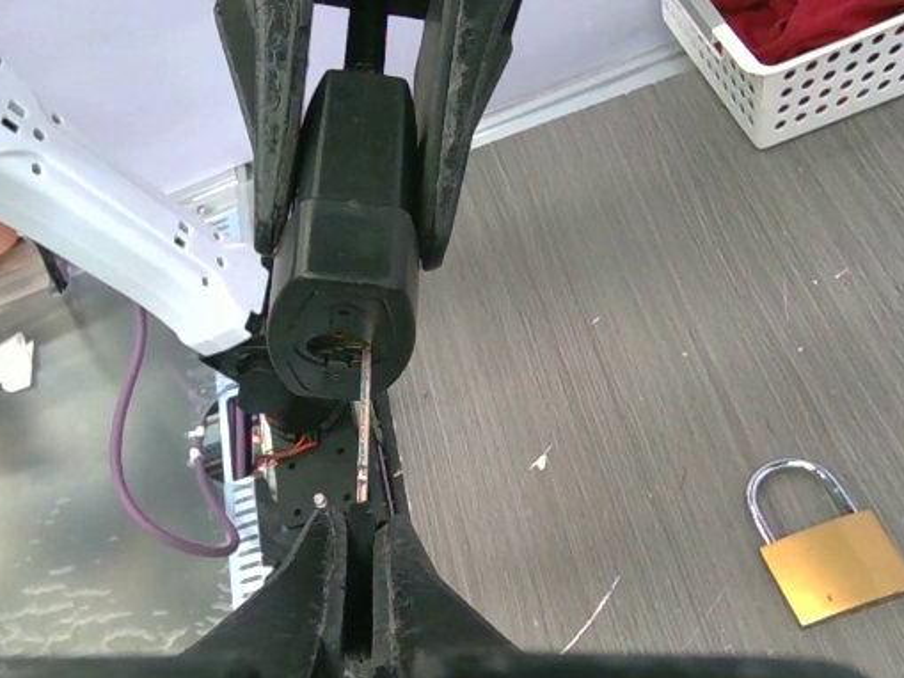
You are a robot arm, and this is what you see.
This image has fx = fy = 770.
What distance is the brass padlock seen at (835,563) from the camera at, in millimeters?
437 millimeters

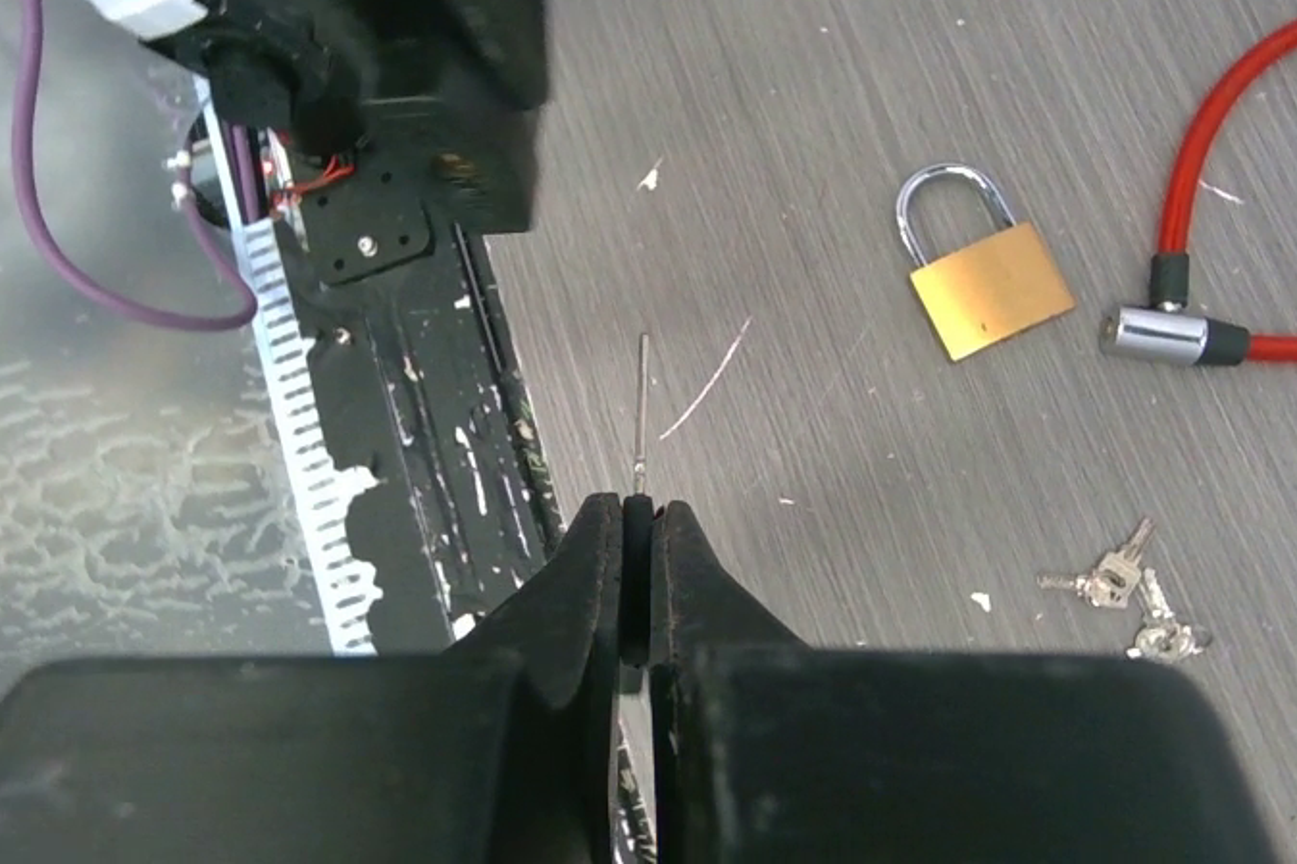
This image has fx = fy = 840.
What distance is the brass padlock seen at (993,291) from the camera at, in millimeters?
412 millimeters

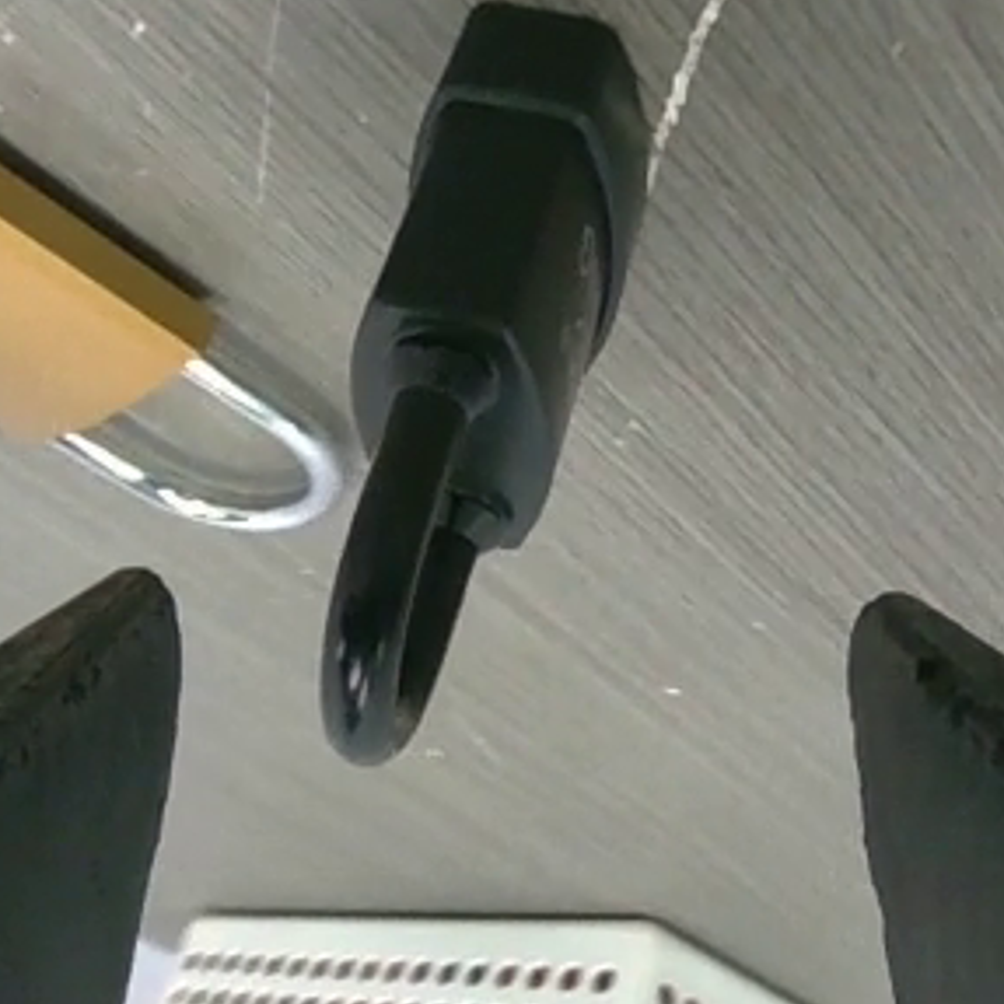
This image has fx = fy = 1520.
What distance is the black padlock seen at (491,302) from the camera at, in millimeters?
167 millimeters

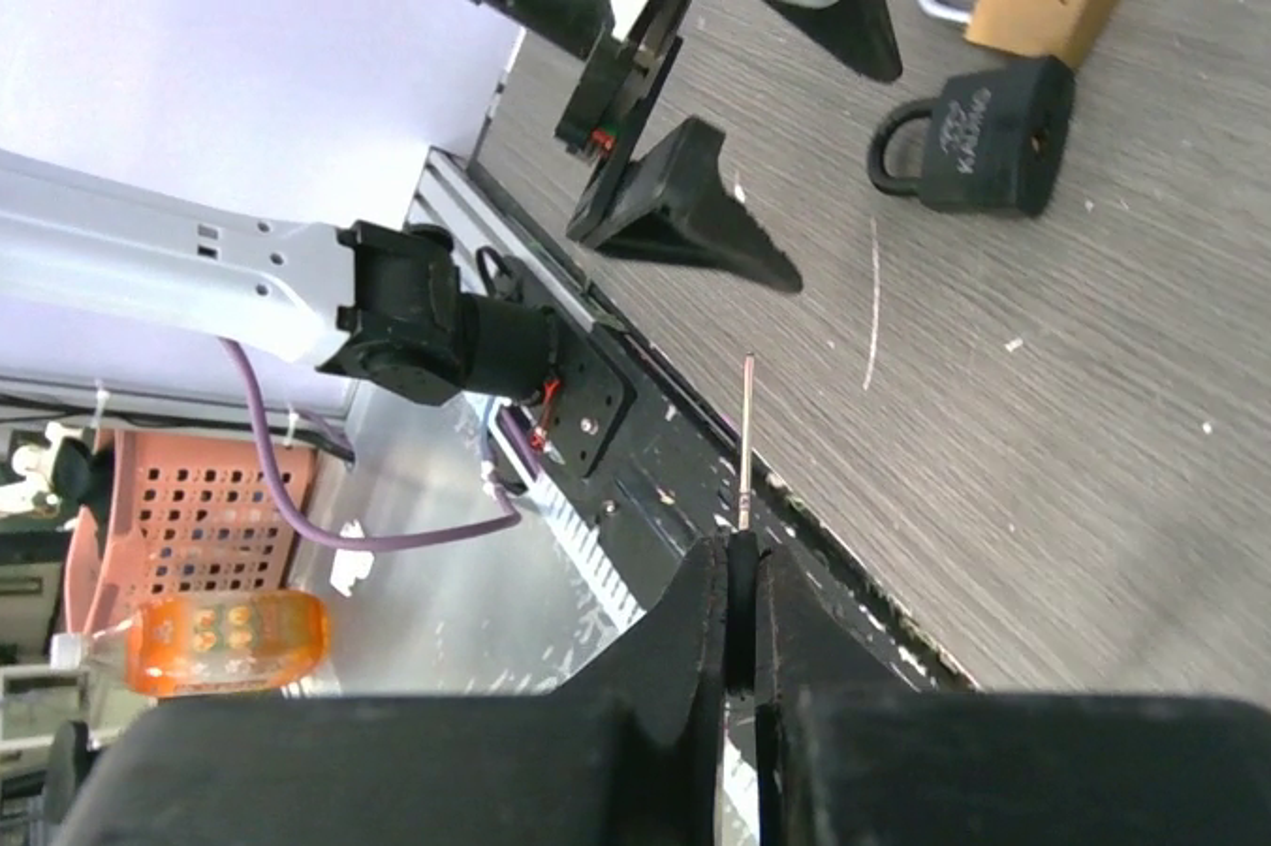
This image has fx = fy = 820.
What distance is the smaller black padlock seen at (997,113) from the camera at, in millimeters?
302 millimeters

